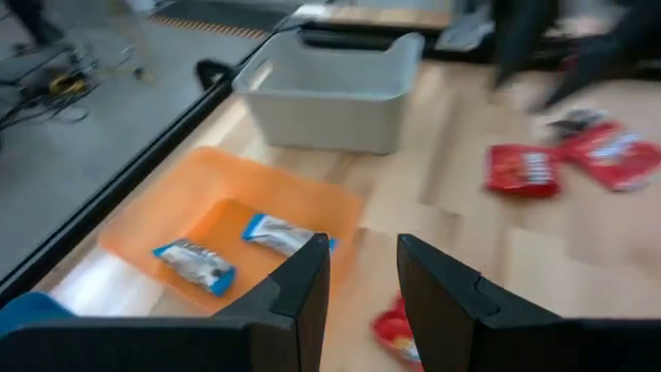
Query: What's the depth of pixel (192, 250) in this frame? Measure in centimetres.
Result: around 30.2cm
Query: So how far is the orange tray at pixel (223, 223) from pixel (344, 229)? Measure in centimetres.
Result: around 13.9cm
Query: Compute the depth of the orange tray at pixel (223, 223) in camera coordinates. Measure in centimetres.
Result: around 34.3cm
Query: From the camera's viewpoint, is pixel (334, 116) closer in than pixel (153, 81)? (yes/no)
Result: yes
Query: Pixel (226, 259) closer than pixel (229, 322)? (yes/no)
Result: no
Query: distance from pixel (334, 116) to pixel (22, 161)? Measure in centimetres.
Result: around 235.7cm
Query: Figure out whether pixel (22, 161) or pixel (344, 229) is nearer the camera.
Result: pixel (344, 229)
